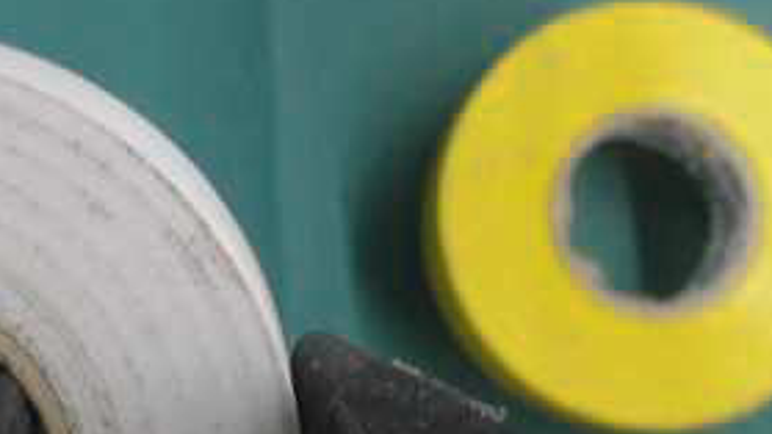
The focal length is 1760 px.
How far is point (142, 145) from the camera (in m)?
0.142
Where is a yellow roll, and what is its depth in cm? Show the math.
Location: (679, 78)
Edge pixels: (544, 406), (758, 31)
Size in the image = sqrt((758 - 544)^2 + (406 - 31)^2) = 432 px
Physical size ≈ 7.6 cm
Depth = focal length * physical size / size in the image = 1760 * 7.6 / 432 = 31.0 cm
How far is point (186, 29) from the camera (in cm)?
32.2
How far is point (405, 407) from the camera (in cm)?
13.4
